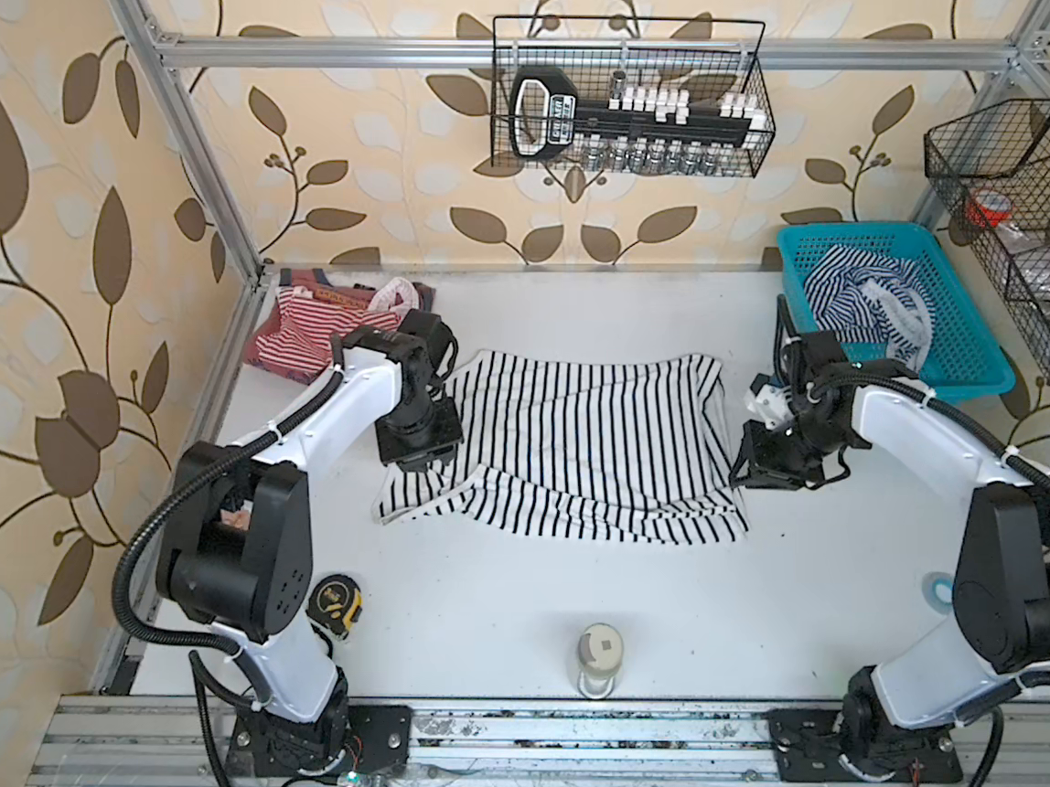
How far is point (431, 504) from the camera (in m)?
0.91
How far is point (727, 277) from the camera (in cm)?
122.6
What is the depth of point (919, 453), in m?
0.57
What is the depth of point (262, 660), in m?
0.54
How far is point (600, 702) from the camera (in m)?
0.79
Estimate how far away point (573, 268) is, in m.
1.27
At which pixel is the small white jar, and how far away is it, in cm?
(601, 645), 72.2 cm
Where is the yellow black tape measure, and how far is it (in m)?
(335, 602), 0.828 m
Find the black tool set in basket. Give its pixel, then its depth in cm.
(726, 134), 84.8 cm
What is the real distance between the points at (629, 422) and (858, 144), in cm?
57.6
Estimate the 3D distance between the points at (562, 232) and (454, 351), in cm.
49.3
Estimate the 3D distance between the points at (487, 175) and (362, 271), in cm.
30.5
